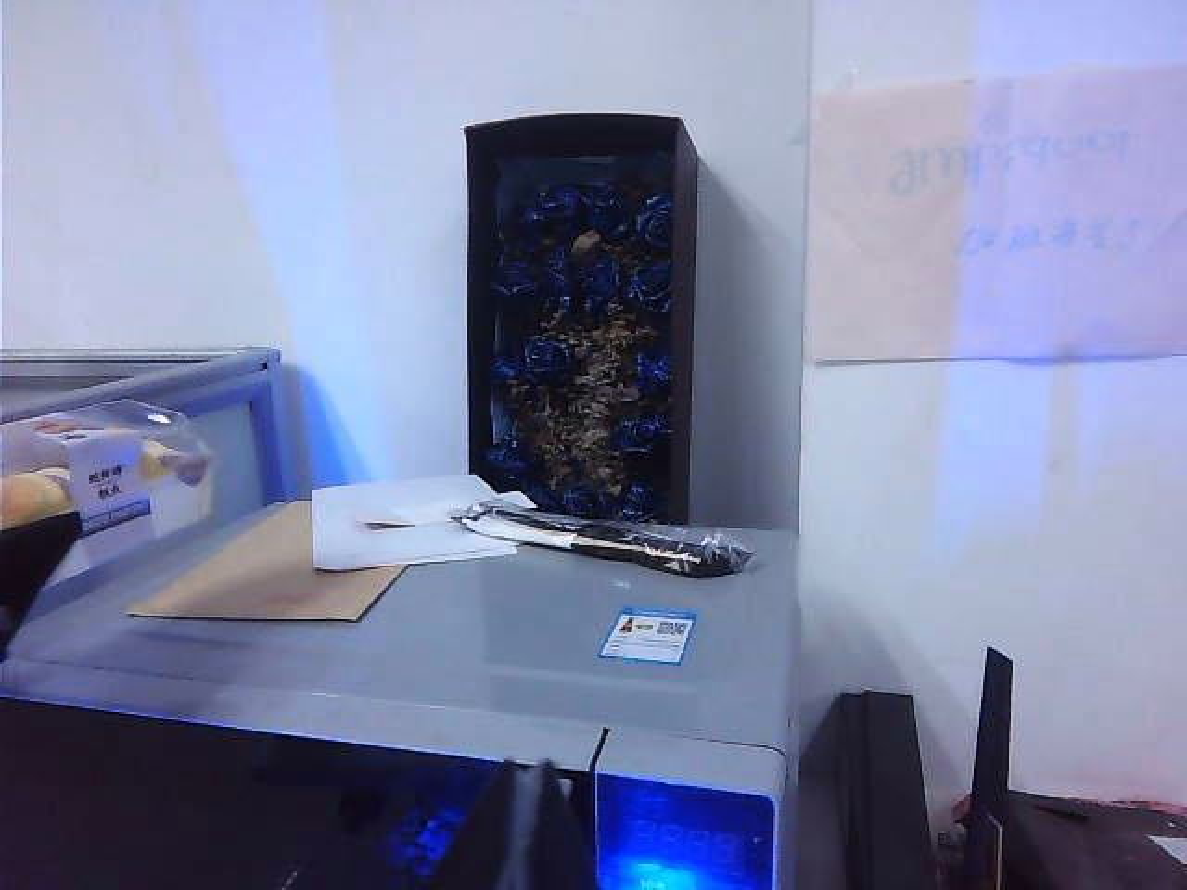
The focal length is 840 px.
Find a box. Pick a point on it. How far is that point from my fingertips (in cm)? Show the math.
Where the fingertips would meet: at (525, 770), depth ≈ 9.6 cm
Box: at (583, 199), depth ≈ 86.4 cm
Ahead = object depth - fingertip depth = 86.4 - 9.6 = 76.8 cm
Right of the fingertips ≈ -1.3 cm
Down from the fingertips ≈ -28.6 cm
Total distance = √(ahead² + right² + down²) = √(76.8² + (-1.3)² + (-28.6)²) = 82.0 cm
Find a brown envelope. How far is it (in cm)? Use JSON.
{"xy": [262, 575], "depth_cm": 57.3}
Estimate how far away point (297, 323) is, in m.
1.028
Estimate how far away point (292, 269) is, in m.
1.012
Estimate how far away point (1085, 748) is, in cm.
74.5
